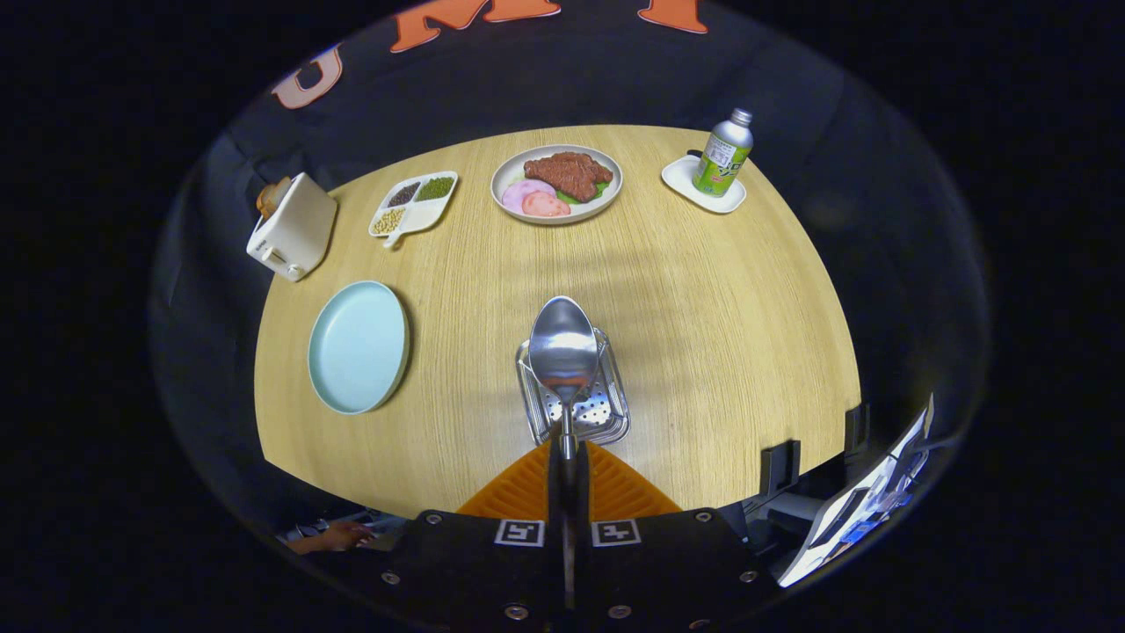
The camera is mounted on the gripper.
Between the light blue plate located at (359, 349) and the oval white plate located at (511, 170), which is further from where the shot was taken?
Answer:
the oval white plate
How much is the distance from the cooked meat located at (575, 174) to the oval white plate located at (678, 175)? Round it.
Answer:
7 inches
